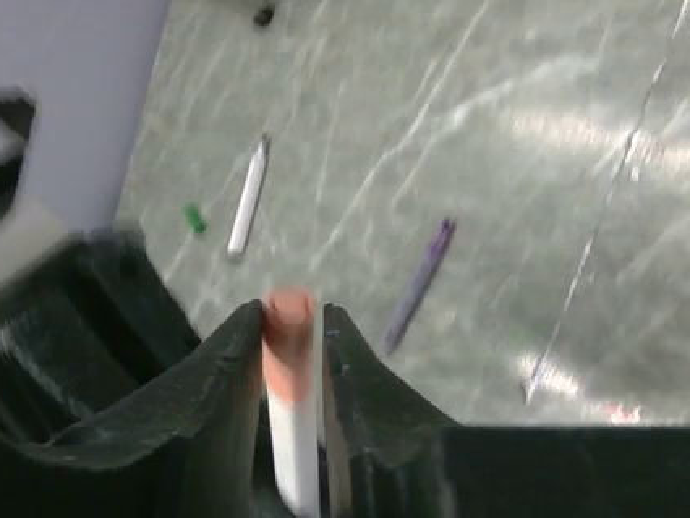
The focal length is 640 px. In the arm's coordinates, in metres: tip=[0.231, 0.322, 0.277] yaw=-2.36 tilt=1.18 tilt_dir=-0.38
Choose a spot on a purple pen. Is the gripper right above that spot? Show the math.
Purple pen: pixel (407, 306)
Where the gripper would land: (294, 321)
Gap right in the image ≈ -0.156 m, after correcting for the viewing angle (in raw pixels, the point is right of the landing spot)
Gap up in the image ≈ 0.015 m
Image right, in the arm's axes = (cos(yaw), sin(yaw)) = (cos(-2.36), sin(-2.36)) = (-0.710, -0.704)
Image up, in the arm's axes = (-sin(yaw), cos(yaw)) = (0.704, -0.710)
Move = gap right × image right + gap up × image up = -0.156 × (-0.710, -0.704) + 0.015 × (0.704, -0.710) = (0.121, 0.099) m
New position = tip + move = (0.231, 0.322) + (0.121, 0.099) = (0.352, 0.421) m
Length of the move = √(0.121² + 0.099²) = 0.156 m
Lined up (within 0.02 m)? 0.156 ≥ 0.02, so no
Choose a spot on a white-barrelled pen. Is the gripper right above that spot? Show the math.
White-barrelled pen: pixel (256, 169)
Where the gripper would land: (294, 321)
Gap right in the image ≈ -0.304 m
Gap up in the image ≈ 0.137 m
Image right, in the arm's axes = (cos(yaw), sin(yaw)) = (cos(-2.36), sin(-2.36)) = (-0.710, -0.704)
Image up, in the arm's axes = (-sin(yaw), cos(yaw)) = (0.704, -0.710)
Move = gap right × image right + gap up × image up = -0.304 × (-0.710, -0.704) + 0.137 × (0.704, -0.710) = (0.312, 0.117) m
New position = tip + move = (0.231, 0.322) + (0.312, 0.117) = (0.543, 0.439) m
Length of the move = √(0.312² + 0.117²) = 0.333 m
Lined up (within 0.02 m)? 0.333 ≥ 0.02, so no
